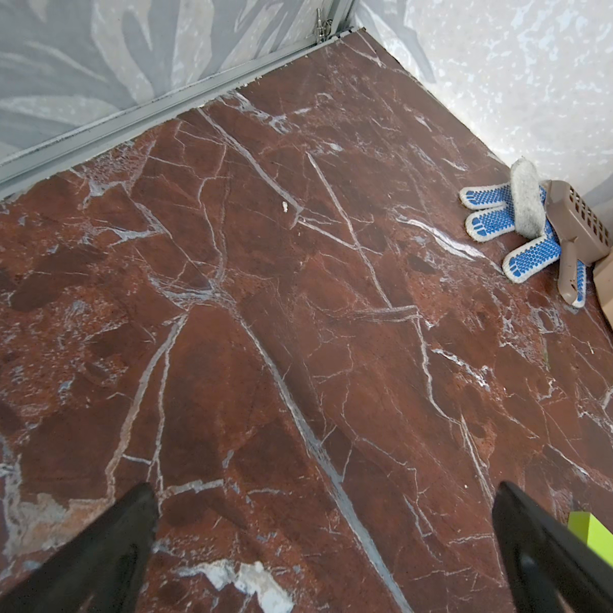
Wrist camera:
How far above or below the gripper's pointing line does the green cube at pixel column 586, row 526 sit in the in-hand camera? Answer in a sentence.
Go 142 mm down.

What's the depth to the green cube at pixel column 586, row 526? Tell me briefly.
232 mm, roughly.

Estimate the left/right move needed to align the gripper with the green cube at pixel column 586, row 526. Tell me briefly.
179 mm to the right, approximately.

